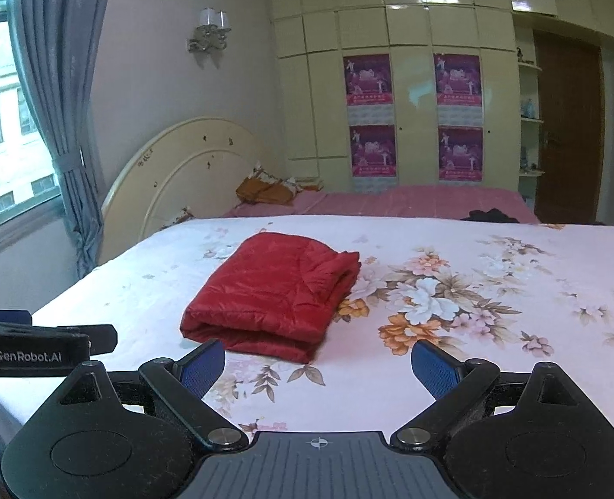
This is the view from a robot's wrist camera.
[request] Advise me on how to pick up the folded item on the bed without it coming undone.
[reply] Grip all its layers together and lift slowly.
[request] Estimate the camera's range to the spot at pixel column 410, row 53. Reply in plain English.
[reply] Around 2.16 m.
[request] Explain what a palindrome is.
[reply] A palindrome is a word or phrase that reads the same forwards and backwards, such as "level".
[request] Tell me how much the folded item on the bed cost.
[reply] Can't tell from the photo.
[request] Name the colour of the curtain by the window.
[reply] The curtain is greyish blue.
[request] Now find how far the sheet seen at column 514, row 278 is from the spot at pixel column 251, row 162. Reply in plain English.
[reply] I'd say 1.97 m.
